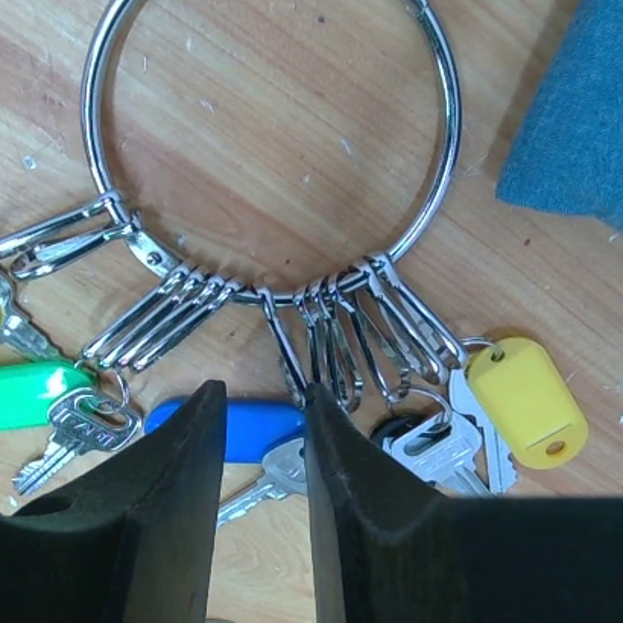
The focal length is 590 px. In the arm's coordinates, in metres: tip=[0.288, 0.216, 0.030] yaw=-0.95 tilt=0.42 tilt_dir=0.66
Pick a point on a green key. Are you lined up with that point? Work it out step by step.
Green key: at (0, 398)
Spot straight below the gripper: (266, 366)
Error right in the image ≈ -0.075 m
Error up in the image ≈ -0.008 m
Image right, in the arm's axes = (cos(yaw), sin(yaw)) = (cos(-0.95), sin(-0.95)) = (0.582, -0.813)
Image up, in the arm's axes = (-sin(yaw), cos(yaw)) = (0.813, 0.582)
Move = error right · image right + error up · image up = -0.075 · (0.582, -0.813) + (-0.008) · (0.813, 0.582) = (-0.050, 0.056) m
Goal = tip + move = (0.288, 0.216) + (-0.050, 0.056) = (0.238, 0.272) m
Distance to move = √((-0.050)² + 0.056²) = 0.075 m
Lined up (within 0.02 m)? 0.075 ≥ 0.02, so no
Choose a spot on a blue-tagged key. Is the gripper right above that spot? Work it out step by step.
Blue-tagged key: at (257, 423)
Spot straight below the gripper: (266, 366)
Error right in the image ≈ -0.004 m
Error up in the image ≈ -0.017 m
Image right, in the arm's axes = (cos(yaw), sin(yaw)) = (cos(-0.95), sin(-0.95)) = (0.582, -0.813)
Image up, in the arm's axes = (-sin(yaw), cos(yaw)) = (0.813, 0.582)
Move = error right · image right + error up · image up = -0.004 · (0.582, -0.813) + (-0.017) · (0.813, 0.582) = (-0.016, -0.007) m
Goal = tip + move = (0.288, 0.216) + (-0.016, -0.007) = (0.272, 0.209) m
Distance to move = √((-0.016)² + (-0.007)²) = 0.017 m
Lined up (within 0.02 m)? 0.017 < 0.02, so yes
